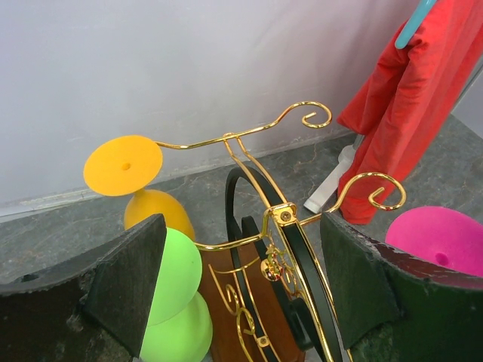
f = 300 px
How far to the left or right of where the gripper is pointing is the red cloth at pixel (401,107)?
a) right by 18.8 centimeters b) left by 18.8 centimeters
a)
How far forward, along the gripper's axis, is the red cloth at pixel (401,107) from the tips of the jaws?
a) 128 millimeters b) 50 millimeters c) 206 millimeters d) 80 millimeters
c)
